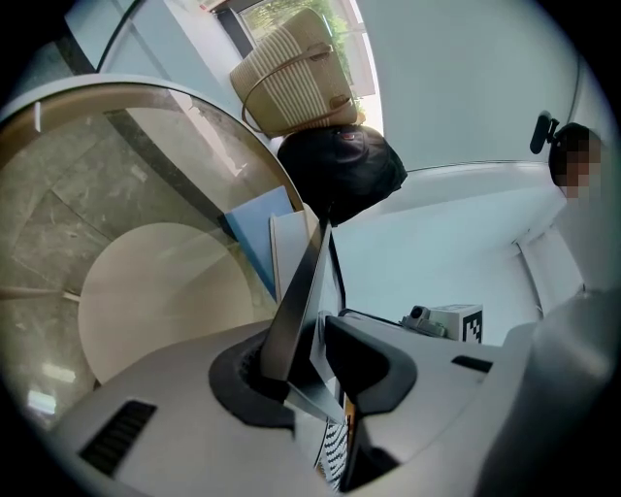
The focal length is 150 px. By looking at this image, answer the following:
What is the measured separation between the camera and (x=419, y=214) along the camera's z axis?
574 mm

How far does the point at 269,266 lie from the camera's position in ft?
0.507

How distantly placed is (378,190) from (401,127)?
425mm

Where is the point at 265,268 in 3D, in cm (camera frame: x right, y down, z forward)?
(-4.6, 2.2, 14.8)

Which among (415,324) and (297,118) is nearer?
(415,324)

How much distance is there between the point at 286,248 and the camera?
6.44 inches

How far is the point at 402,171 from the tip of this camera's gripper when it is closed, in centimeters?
45.1

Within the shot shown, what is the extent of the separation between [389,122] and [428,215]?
442 mm

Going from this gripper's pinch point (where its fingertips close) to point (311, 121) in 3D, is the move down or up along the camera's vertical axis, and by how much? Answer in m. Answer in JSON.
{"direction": "up", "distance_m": 0.415}

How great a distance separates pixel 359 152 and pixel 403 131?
399 millimetres

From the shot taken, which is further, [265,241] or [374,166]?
[374,166]

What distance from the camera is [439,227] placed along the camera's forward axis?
0.647m

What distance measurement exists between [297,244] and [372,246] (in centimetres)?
71.2

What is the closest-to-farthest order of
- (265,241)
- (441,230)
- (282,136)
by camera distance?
(265,241) → (282,136) → (441,230)

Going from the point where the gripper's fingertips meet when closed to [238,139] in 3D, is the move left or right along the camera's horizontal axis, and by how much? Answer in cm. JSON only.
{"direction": "left", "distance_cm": 11.2}

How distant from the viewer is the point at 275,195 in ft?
0.708

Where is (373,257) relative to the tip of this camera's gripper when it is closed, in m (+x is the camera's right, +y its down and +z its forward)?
(0.350, 0.005, 0.688)

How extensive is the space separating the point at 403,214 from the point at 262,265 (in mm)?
650

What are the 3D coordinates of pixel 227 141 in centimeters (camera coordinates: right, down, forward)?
(-11.0, -14.2, 15.7)

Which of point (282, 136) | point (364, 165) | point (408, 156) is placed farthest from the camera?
point (408, 156)

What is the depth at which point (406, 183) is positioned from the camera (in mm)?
639

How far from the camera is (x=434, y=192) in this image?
22.06 inches

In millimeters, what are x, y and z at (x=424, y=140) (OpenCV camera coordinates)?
(520, -488, 479)

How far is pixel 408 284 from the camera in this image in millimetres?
747

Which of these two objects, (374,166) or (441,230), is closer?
(374,166)

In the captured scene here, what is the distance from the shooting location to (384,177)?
0.321 metres

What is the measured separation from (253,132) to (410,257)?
86.8cm
